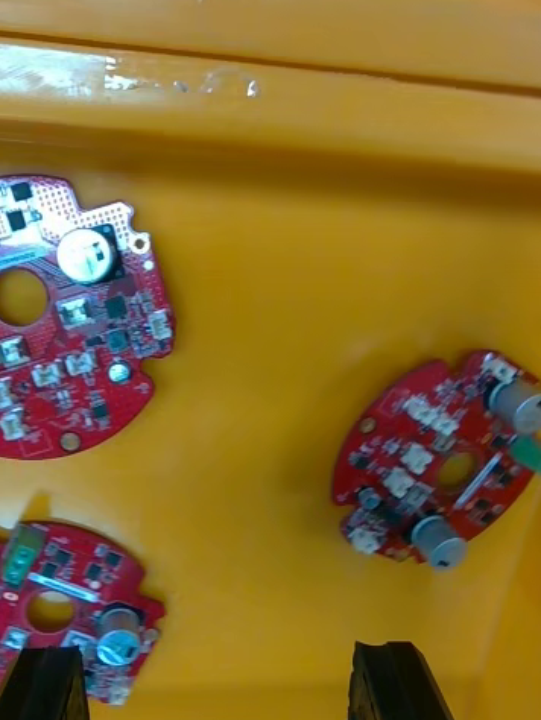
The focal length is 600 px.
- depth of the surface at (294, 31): 12.3 cm
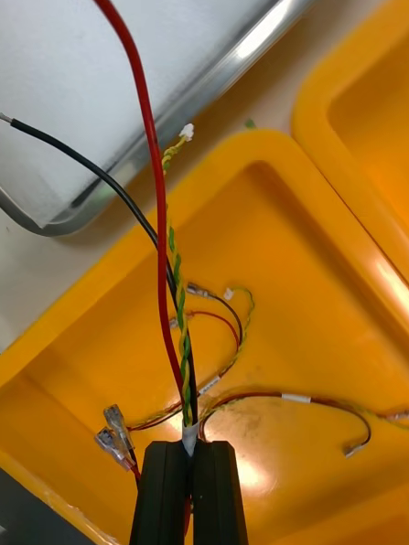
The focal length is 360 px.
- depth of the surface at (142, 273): 26.9 cm
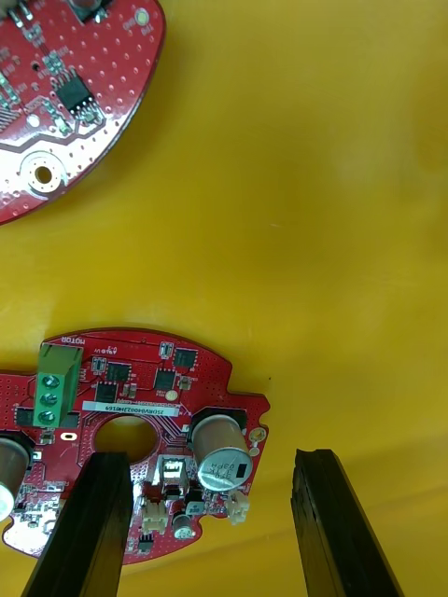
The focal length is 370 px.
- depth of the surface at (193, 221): 9.0 cm
